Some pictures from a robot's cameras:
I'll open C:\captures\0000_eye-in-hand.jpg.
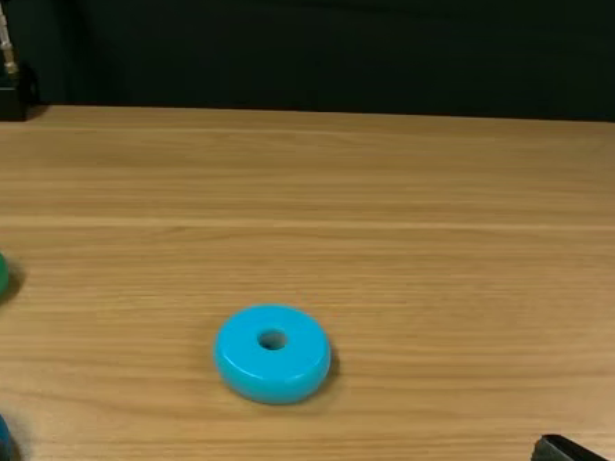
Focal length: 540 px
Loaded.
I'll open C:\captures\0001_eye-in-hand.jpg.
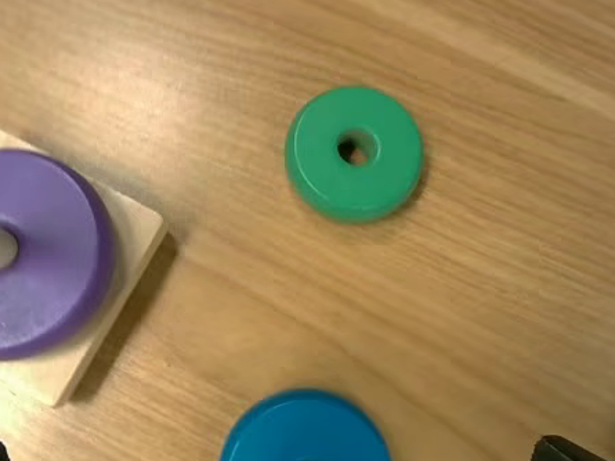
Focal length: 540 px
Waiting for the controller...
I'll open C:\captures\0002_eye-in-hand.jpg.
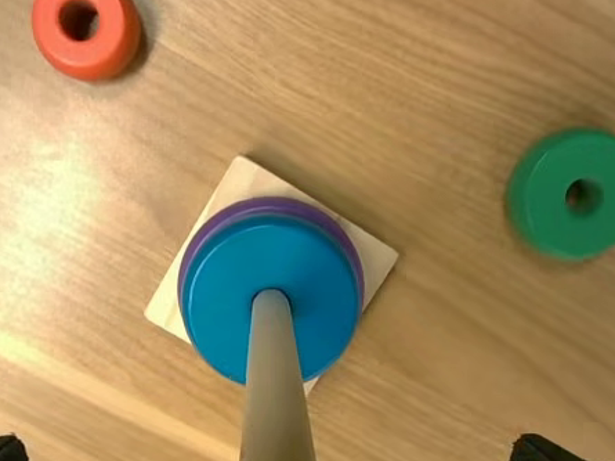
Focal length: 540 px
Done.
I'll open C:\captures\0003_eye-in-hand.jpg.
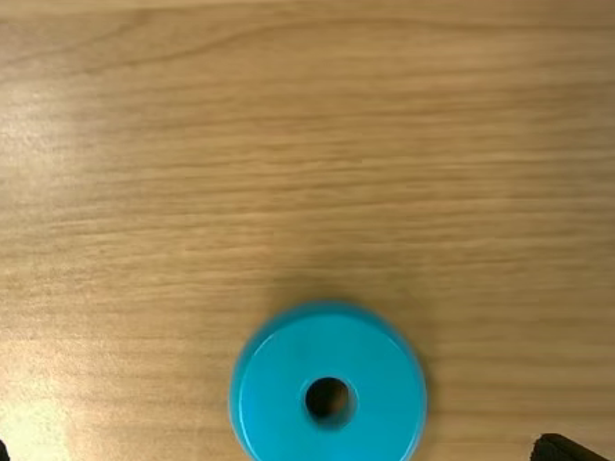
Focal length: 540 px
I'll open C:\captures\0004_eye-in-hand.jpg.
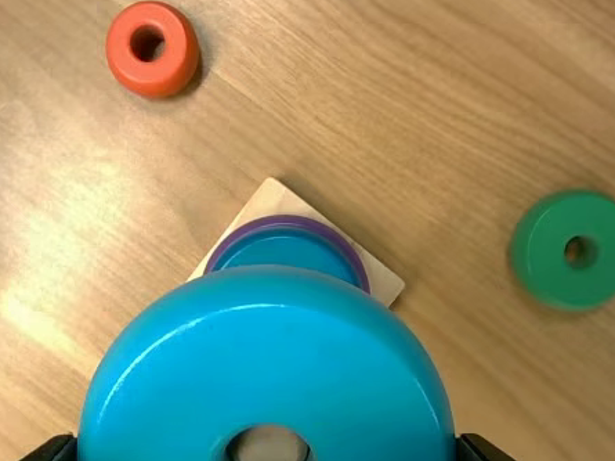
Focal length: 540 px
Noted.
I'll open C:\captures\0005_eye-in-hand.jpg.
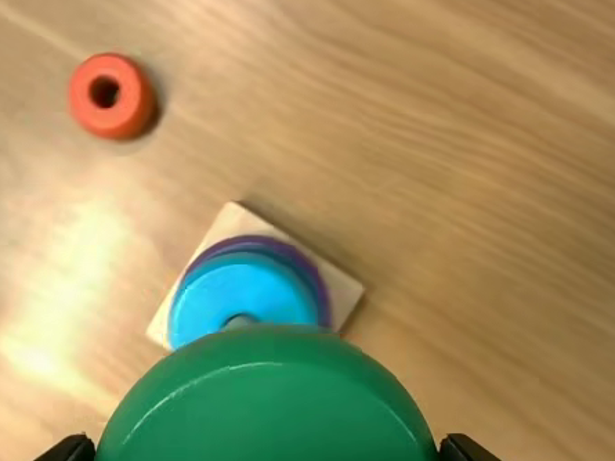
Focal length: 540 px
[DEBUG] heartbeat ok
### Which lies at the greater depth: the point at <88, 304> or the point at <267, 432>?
The point at <88, 304>

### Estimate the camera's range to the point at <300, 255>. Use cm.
25.8 cm

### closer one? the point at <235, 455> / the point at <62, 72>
The point at <235, 455>

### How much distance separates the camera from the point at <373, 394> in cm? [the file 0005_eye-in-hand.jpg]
8.0 cm

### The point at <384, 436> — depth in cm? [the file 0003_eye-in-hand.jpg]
16.4 cm

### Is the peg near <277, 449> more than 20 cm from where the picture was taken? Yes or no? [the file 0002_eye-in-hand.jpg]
No

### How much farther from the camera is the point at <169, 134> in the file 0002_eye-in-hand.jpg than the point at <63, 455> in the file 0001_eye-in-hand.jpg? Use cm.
4.3 cm

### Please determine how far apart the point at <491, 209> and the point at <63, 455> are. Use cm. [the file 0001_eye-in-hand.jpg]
21.0 cm

